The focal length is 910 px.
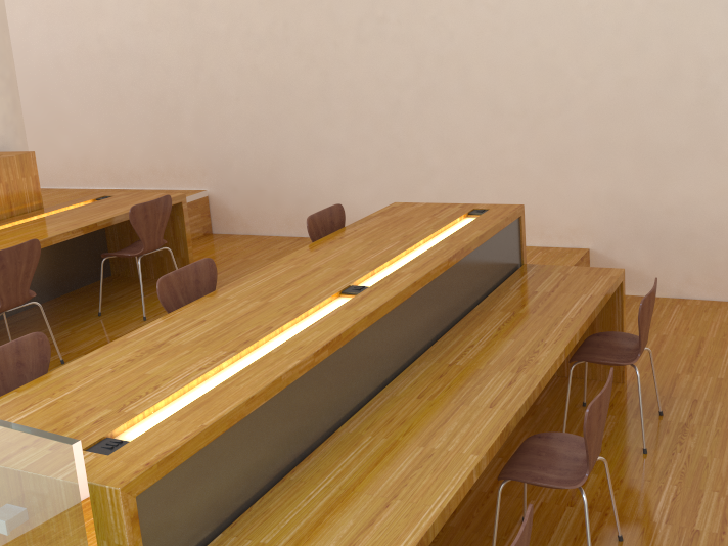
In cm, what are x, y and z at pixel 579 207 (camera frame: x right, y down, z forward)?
(145, -45, 616)

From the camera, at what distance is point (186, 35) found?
720cm

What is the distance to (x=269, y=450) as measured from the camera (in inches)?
107

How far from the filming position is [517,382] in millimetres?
3342

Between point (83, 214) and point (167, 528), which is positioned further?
point (83, 214)

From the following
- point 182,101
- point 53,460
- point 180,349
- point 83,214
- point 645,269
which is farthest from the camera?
point 182,101

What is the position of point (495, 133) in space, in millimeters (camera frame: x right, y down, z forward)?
(909, -967, 6271)

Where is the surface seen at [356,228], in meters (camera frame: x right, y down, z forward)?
(-0.04, -0.23, 4.60)

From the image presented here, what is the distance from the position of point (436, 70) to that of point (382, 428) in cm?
384

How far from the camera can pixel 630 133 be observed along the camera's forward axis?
5.87 m

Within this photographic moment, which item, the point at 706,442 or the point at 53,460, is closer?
the point at 53,460

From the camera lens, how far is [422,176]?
6.61 m

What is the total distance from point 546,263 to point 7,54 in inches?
155

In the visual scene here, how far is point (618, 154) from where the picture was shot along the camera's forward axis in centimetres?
594

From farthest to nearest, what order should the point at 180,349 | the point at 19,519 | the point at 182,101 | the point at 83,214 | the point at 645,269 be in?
the point at 182,101
the point at 645,269
the point at 83,214
the point at 180,349
the point at 19,519

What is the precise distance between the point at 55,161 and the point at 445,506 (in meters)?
6.65

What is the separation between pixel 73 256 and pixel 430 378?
3.55m

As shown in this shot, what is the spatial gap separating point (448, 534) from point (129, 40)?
5.43m

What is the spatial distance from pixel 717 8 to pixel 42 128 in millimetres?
5776

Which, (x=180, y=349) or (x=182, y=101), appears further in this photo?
(x=182, y=101)

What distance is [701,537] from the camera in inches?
134

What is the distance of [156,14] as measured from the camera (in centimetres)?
727

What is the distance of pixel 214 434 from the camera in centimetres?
245
